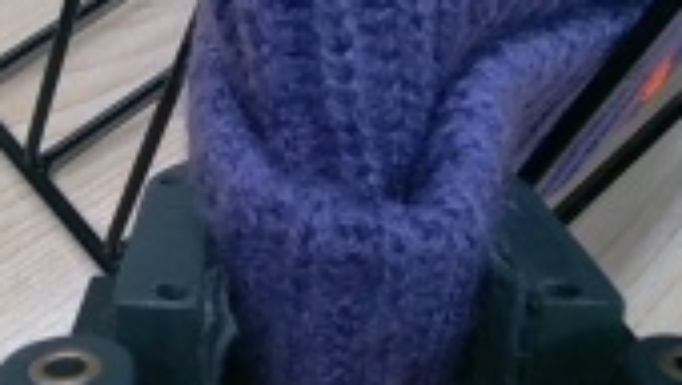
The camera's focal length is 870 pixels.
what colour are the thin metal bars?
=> black
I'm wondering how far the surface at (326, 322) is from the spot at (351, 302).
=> 0.3 centimetres
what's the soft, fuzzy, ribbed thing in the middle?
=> it's a piece of purple-blue knitted fabric.
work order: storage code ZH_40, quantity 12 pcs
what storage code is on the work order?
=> the storage code is ZH_40.
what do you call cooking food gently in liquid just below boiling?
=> simmering
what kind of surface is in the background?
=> it's a pale surface with a wood-grain look.
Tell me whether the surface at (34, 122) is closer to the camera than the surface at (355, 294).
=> no
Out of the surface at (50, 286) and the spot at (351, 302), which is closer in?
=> the spot at (351, 302)
